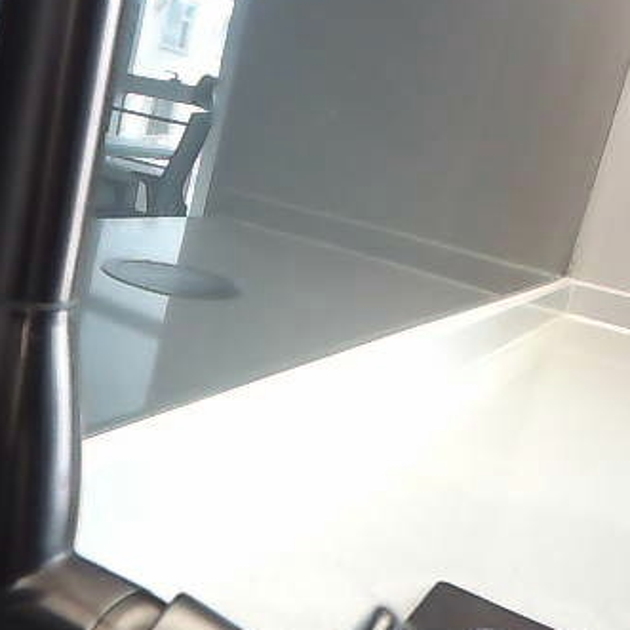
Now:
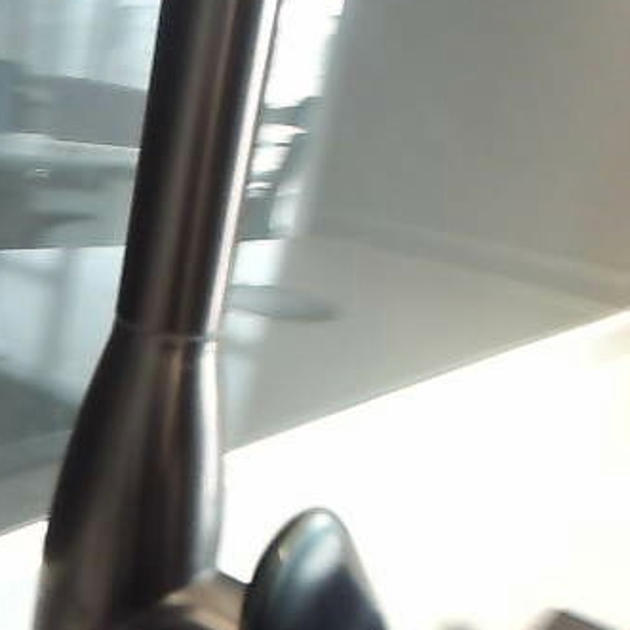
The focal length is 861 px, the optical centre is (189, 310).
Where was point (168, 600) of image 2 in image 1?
[15, 586]
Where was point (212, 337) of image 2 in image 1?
[63, 307]
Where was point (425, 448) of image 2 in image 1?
[312, 424]
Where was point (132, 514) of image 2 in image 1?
out of view
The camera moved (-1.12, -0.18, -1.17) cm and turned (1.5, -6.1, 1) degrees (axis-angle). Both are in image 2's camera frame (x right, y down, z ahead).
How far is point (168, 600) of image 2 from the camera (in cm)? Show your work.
Match in image 1: (15, 586)
Lens distortion: small
With the camera's turn undone = (15, 586) rotated by (-1.5, 6.1, -1) degrees = (113, 609)
Parallax in x = 113 - 168 = -55 px
Pixels from centre = 113 - 189 = -76 px
Depth = (focal length * move right - pixels from centre * move ahead) / parallax = (861 * (-1.12) - (-76) * (-1.17)) / (-55) = (-964.32 - 88.92) / (-55) = -1053.24 / (-55) = 19.1 cm
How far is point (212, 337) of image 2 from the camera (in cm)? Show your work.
Match in image 1: (63, 307)
Lens distortion: small
With the camera's turn undone = (63, 307) rotated by (-1.5, 6.1, -1) degrees = (156, 331)
Parallax in x = 156 - 212 = -56 px
Pixels from centre = 156 - 189 = -33 px
Depth = (focal length * move right - pixels from centre * move ahead) / parallax = (861 * (-1.12) - (-33) * (-1.17)) / (-56) = (-964.32 - 38.61) / (-56) = -1002.93 / (-56) = 17.9 cm
